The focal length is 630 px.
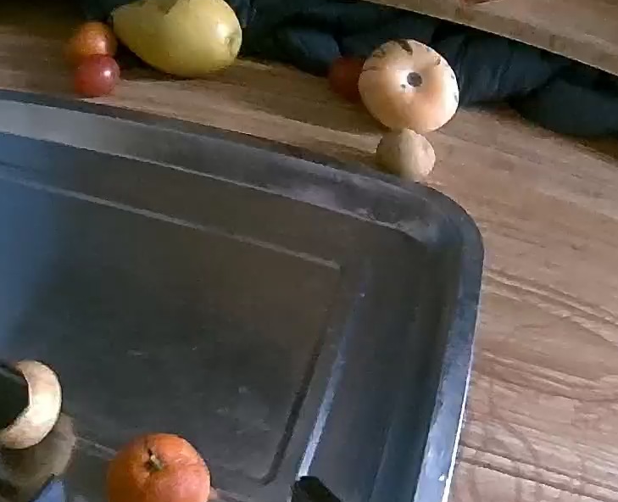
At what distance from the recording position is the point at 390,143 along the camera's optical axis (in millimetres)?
292

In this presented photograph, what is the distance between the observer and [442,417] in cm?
20.0

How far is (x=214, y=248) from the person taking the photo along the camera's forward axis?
25.8cm

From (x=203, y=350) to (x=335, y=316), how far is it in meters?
0.052

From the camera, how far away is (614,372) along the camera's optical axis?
239 millimetres

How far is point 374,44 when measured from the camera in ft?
1.159

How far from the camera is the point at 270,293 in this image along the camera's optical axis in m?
0.245

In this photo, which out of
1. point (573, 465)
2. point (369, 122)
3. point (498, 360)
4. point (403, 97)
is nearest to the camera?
point (573, 465)

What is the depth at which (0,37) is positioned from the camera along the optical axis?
1.261ft

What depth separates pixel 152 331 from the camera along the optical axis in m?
0.225

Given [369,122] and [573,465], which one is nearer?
[573,465]

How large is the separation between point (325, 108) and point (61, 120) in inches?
5.54

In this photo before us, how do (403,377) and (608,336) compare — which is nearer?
(403,377)

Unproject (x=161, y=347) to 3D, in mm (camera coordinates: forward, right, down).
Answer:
(221, -52, 34)

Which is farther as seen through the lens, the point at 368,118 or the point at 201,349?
the point at 368,118

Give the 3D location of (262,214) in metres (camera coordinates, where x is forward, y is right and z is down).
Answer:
(0.275, -0.020, -0.016)

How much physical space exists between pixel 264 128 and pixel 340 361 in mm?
146

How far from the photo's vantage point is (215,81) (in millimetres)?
355

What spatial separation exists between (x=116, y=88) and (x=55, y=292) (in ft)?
0.507

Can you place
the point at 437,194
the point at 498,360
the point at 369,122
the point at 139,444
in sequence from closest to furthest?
1. the point at 139,444
2. the point at 498,360
3. the point at 437,194
4. the point at 369,122

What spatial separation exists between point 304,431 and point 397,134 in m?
0.149

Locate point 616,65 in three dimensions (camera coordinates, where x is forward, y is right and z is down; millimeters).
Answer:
(311, 173, -105)

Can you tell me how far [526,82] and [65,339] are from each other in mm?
283
